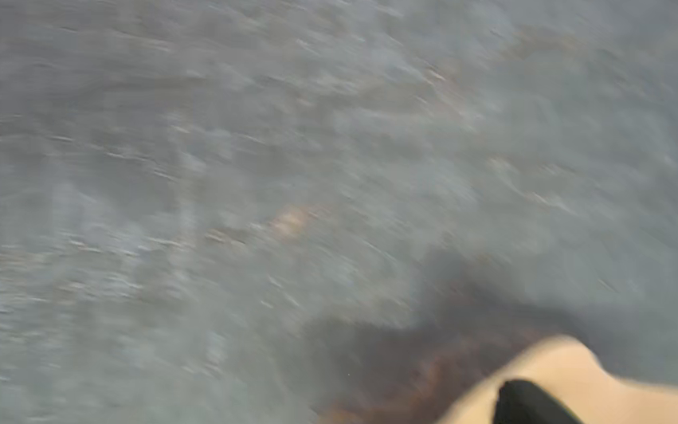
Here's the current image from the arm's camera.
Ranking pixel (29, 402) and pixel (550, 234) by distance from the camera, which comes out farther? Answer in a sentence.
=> That's pixel (550, 234).
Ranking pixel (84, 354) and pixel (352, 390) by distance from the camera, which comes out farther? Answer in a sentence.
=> That's pixel (352, 390).
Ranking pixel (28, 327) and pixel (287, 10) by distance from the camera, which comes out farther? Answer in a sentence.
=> That's pixel (287, 10).
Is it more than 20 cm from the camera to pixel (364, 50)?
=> Yes.
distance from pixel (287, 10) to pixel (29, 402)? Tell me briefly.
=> Around 26.0 cm.
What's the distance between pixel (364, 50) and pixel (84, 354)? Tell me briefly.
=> About 24.7 cm, straight-line.
